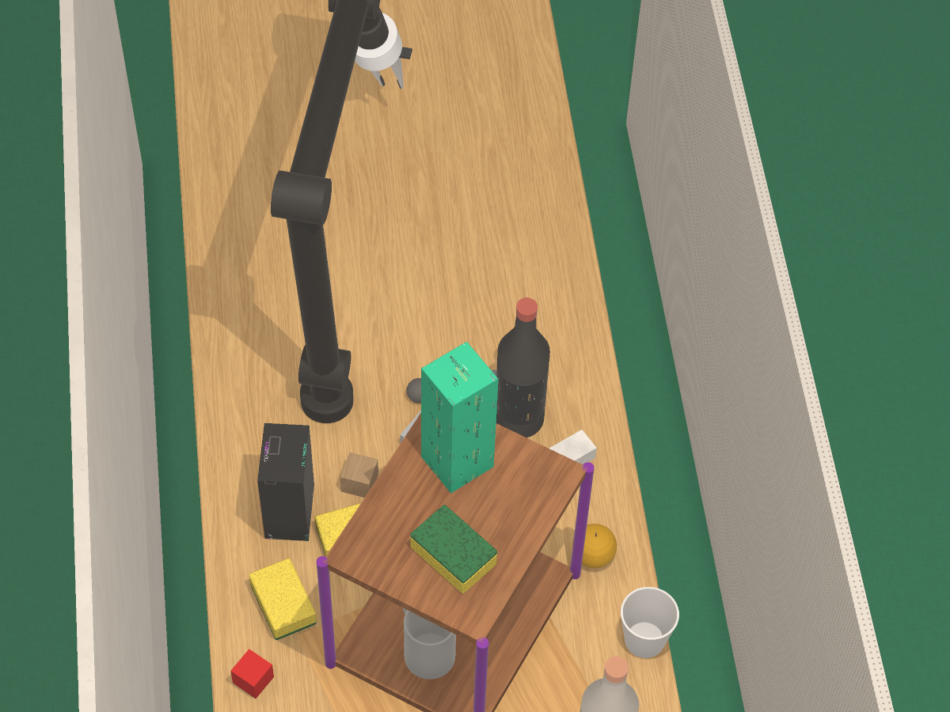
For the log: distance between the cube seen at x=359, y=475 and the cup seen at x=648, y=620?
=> 0.47 metres.
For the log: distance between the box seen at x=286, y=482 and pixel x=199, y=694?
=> 0.99 metres.
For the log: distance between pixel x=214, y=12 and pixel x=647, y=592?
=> 1.33 metres.
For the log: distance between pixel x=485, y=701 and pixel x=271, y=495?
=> 0.42 metres.
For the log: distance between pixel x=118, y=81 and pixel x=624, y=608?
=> 1.57 metres.
